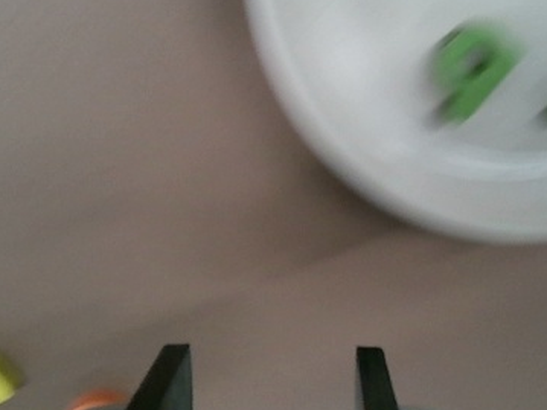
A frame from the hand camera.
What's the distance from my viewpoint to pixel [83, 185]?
0.222 metres
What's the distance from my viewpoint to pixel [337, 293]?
0.244 metres
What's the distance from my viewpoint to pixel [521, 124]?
0.208 metres
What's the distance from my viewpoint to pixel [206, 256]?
0.235 metres
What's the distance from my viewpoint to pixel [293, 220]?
0.229 metres
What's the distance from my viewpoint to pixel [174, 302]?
0.244 metres
